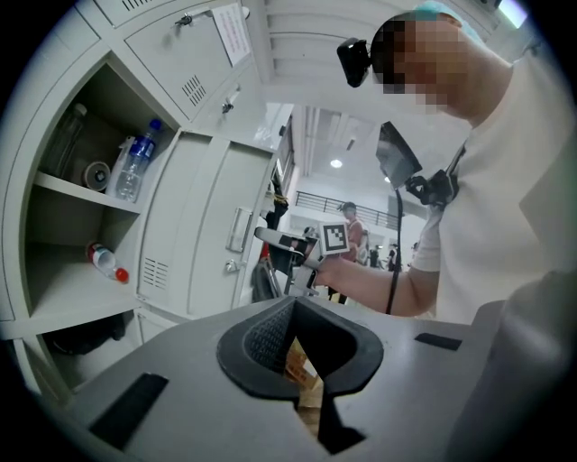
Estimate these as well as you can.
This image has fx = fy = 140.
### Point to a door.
<216, 235>

